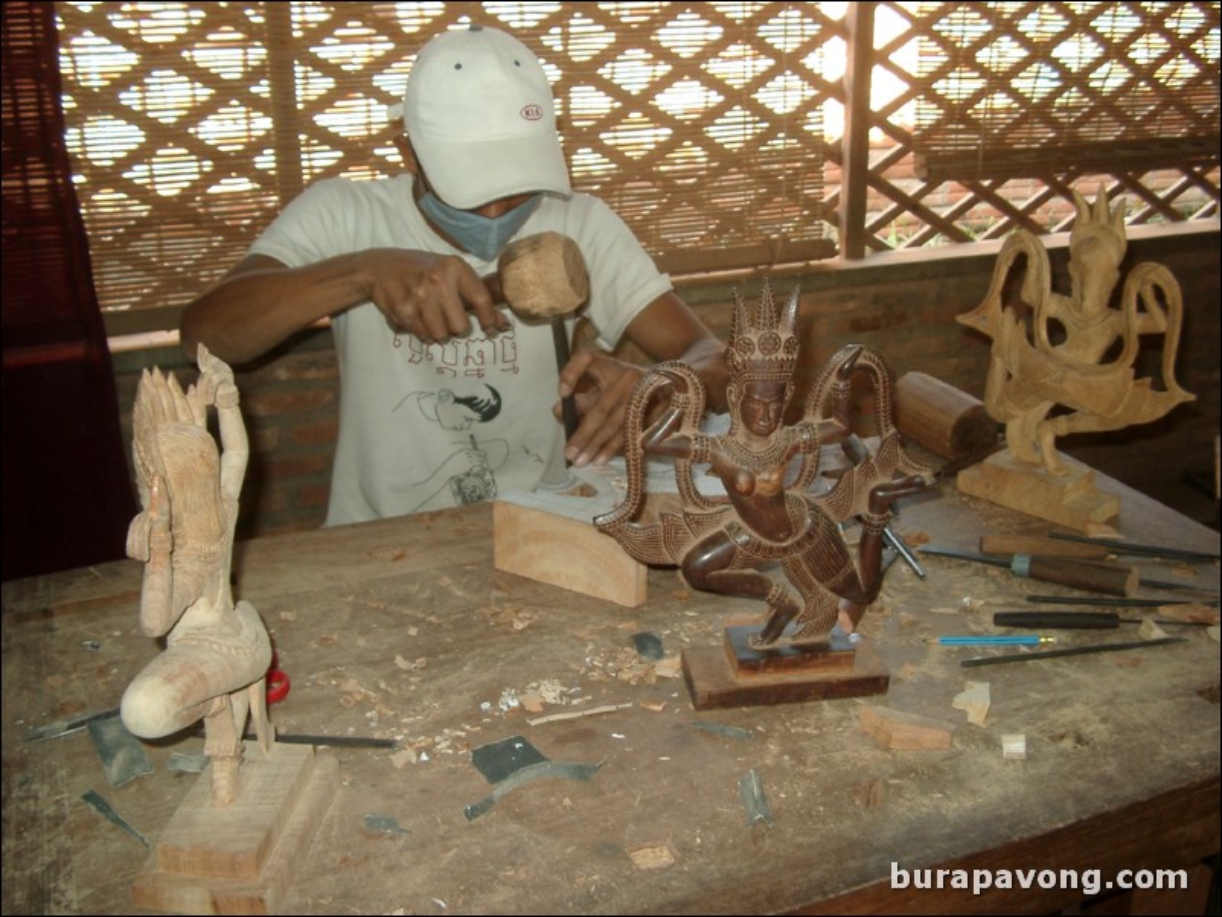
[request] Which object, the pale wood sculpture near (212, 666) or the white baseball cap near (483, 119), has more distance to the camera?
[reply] The white baseball cap
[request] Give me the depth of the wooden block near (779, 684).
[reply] 1.34 m
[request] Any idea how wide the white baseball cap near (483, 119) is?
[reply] 0.18 m
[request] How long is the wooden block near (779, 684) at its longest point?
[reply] 0.17 m
